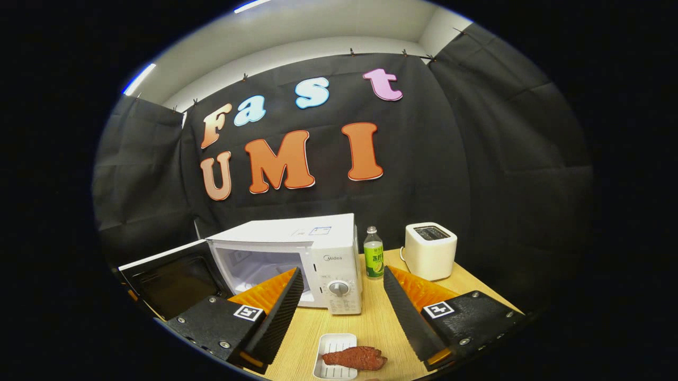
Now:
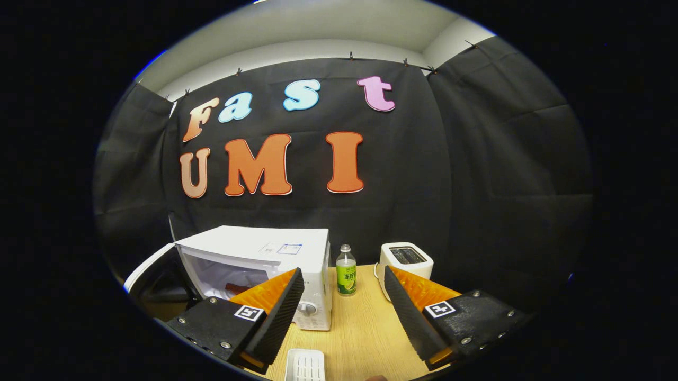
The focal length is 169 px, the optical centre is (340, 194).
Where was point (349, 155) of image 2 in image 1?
[366, 144]
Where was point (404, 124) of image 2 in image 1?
[414, 111]
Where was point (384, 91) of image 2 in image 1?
[390, 82]
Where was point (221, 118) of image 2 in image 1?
[237, 122]
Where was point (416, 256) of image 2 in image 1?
[440, 234]
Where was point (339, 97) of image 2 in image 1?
[348, 91]
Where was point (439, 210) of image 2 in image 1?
[458, 191]
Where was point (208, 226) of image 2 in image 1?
[235, 224]
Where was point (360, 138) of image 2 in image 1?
[375, 127]
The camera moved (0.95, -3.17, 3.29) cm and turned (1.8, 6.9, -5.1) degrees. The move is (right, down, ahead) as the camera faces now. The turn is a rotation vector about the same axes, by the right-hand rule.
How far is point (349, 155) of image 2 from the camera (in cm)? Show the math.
In image 1: (366, 144)
Lens distortion: too large to triangulate
Estimated depth ≈ 70.8 cm
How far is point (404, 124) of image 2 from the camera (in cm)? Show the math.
In image 1: (414, 111)
Lens distortion: too large to triangulate
Estimated depth ≈ 72.5 cm
